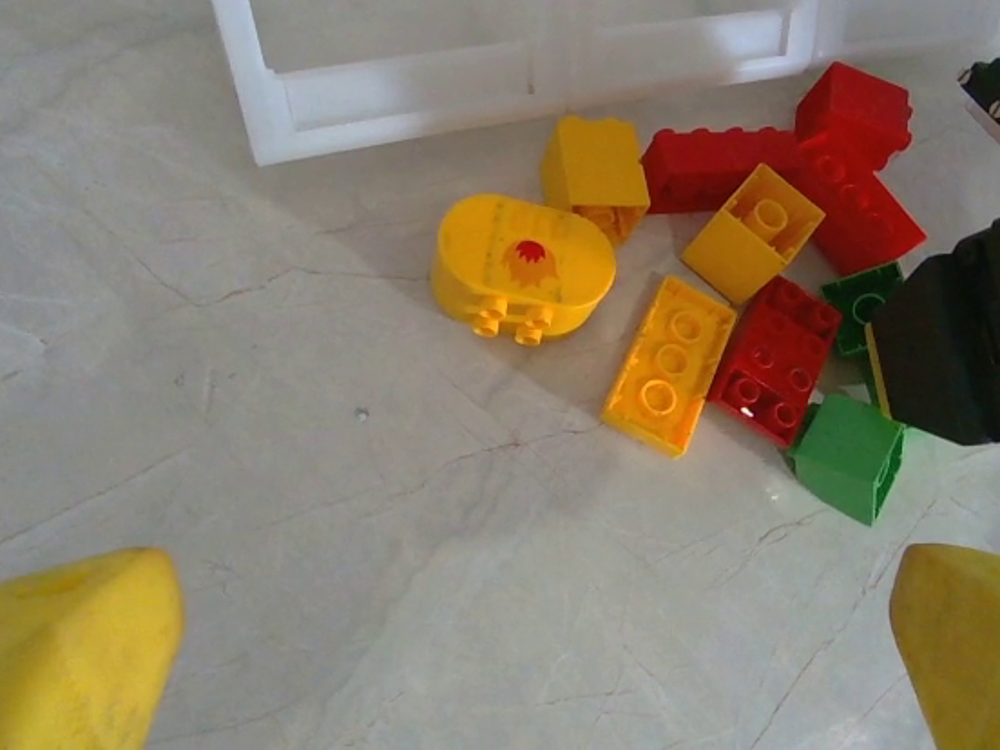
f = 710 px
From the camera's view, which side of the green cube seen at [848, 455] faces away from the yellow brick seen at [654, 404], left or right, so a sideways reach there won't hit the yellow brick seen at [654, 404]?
right
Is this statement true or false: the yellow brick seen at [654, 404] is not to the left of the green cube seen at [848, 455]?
false
